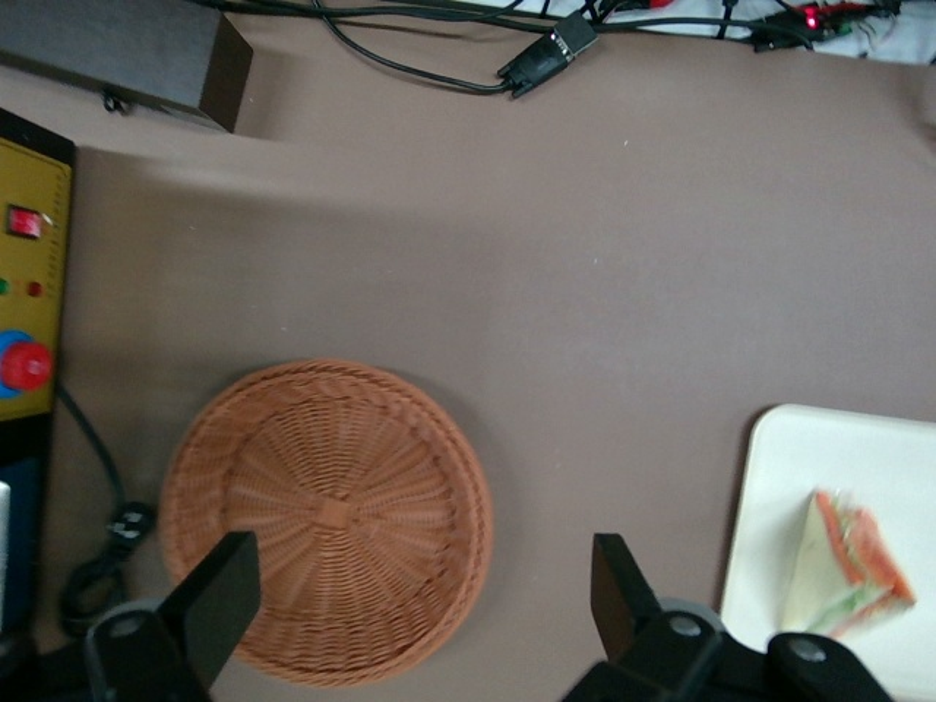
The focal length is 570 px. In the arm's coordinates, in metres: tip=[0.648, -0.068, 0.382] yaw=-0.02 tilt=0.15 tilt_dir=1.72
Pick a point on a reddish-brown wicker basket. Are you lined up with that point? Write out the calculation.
Reddish-brown wicker basket: pixel (329, 512)
Going straight down, the gripper lands at: (467, 404)
Error right in the image ≈ -0.131 m
Error up in the image ≈ -0.100 m
Image right, in the arm's axes = (cos(yaw), sin(yaw)) = (cos(-0.02), sin(-0.02)) = (1.000, -0.020)
Image up, in the arm's axes = (-sin(yaw), cos(yaw)) = (0.020, 1.000)
Move = error right × image right + error up × image up = -0.131 × (1.000, -0.020) + (-0.100) × (0.020, 1.000) = (-0.133, -0.097) m
New position = tip + move = (0.648, -0.068) + (-0.133, -0.097) = (0.515, -0.165) m
Distance to move = √((-0.133)² + (-0.097)²) = 0.165 m
Lined up (within 0.02 m)? 0.165 ≥ 0.02, so no
